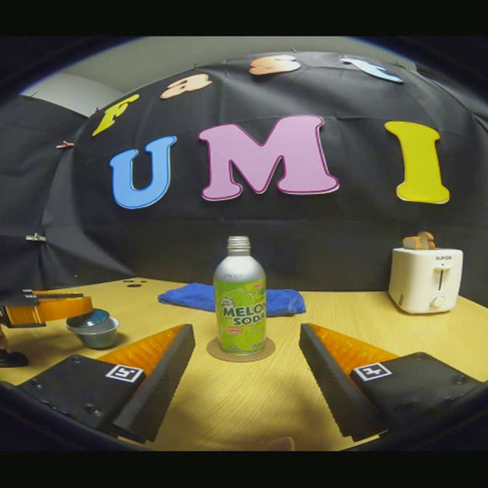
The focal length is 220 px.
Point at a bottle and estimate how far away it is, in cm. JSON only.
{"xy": [240, 305], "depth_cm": 25.9}
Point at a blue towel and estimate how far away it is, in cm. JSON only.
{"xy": [207, 297], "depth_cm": 51.5}
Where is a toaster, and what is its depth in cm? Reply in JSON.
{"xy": [425, 278], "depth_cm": 31.5}
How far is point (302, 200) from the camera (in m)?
0.54
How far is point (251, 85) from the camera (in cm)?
52.5
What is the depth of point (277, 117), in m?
0.52
